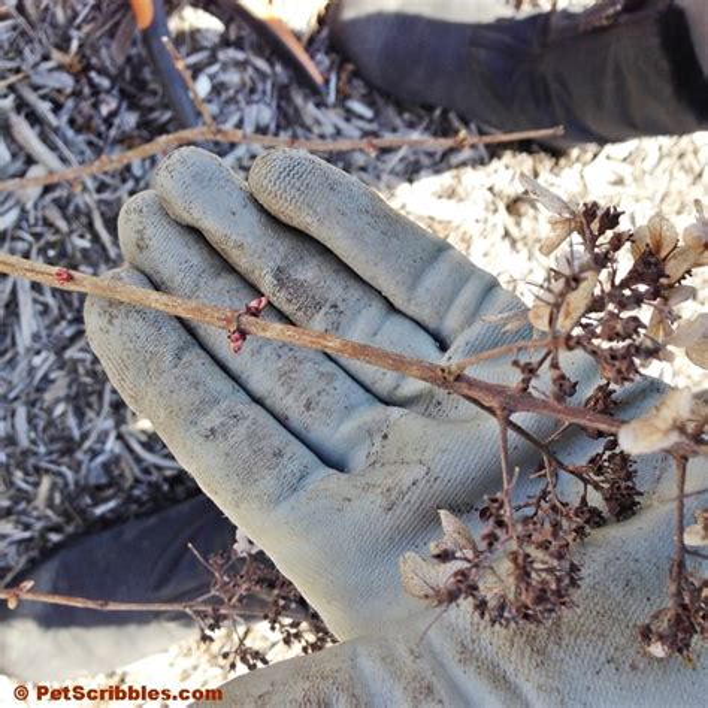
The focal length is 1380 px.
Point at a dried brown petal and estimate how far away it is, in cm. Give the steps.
Location: (657, 424)
Endpoints: (626, 450), (692, 396)
Span in pixels = sqrt((692 - 626)^2 + (450 - 396)^2) = 85 px
Real span: about 1.7 cm
Depth = focal length * real span / span in pixels = 1380 * 1.7 / 85 = 27.6 cm
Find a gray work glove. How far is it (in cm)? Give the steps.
Location: (363, 439)
Endpoints: (157, 171), (578, 704)
Span in pixels = sqrt((578 - 157)^2 + (704 - 171)^2) = 679 px
Real span: about 18.8 cm
Depth = focal length * real span / span in pixels = 1380 * 18.8 / 679 = 38.2 cm
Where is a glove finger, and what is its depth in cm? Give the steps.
Location: (289, 268)
Endpoints: (163, 163), (426, 387)
Span in pixels = sqrt((426 - 163)^2 + (387 - 163)^2) = 345 px
Real span: about 9.9 cm
Depth = focal length * real span / span in pixels = 1380 * 9.9 / 345 = 39.6 cm
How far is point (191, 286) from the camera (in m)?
0.399
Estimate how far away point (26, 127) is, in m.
0.501
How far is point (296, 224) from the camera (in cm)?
39.4
